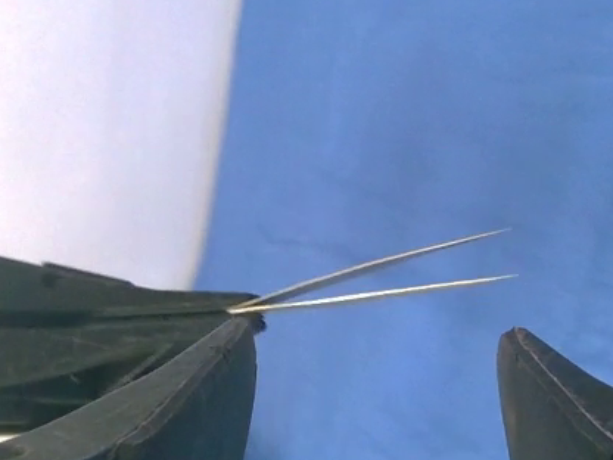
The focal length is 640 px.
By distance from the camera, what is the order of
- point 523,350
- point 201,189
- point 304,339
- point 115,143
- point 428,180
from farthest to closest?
point 201,189, point 115,143, point 304,339, point 428,180, point 523,350

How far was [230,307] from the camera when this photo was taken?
0.268m

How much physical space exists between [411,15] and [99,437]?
1.467 ft

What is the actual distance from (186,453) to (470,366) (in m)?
0.336

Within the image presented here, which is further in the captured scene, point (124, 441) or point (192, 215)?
point (192, 215)

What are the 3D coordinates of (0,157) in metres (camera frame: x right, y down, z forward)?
(-0.336, -0.080, 0.758)

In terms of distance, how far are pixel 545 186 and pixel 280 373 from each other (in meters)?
0.368

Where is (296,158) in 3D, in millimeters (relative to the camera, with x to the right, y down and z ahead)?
(-7, -68, 626)

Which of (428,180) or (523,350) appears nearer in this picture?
(523,350)

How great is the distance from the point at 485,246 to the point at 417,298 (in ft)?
0.254

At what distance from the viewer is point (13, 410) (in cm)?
25.0

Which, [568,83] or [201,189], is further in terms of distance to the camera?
[201,189]

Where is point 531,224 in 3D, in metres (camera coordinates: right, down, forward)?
(0.134, -0.003, 0.366)

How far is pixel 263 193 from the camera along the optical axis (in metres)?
0.691

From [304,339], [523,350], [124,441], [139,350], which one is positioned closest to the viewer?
[124,441]

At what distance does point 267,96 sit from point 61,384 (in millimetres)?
479

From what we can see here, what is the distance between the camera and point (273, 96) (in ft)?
2.210

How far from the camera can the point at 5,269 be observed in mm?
256

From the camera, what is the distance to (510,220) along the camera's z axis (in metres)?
0.381

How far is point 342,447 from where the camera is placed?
1.762 feet

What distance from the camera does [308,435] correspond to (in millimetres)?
589

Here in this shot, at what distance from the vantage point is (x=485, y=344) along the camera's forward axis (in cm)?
39.5

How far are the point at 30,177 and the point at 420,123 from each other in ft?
1.663
